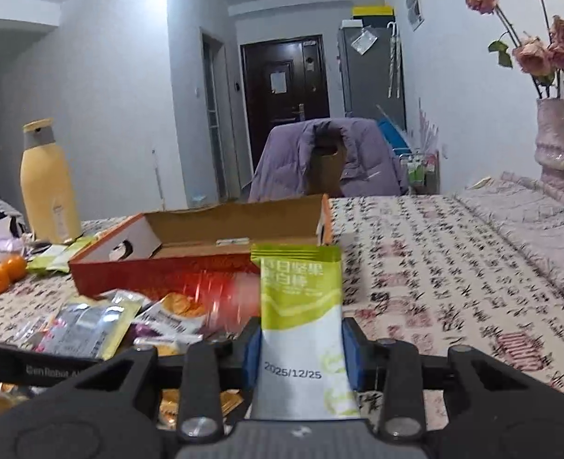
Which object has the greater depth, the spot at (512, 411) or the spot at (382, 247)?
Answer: The spot at (382, 247)
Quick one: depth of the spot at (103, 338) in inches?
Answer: Approx. 10.7 inches
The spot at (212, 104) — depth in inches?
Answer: Approx. 150.5 inches
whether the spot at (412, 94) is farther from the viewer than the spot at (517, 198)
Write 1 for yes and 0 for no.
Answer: 1
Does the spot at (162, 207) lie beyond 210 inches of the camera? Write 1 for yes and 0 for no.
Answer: 0
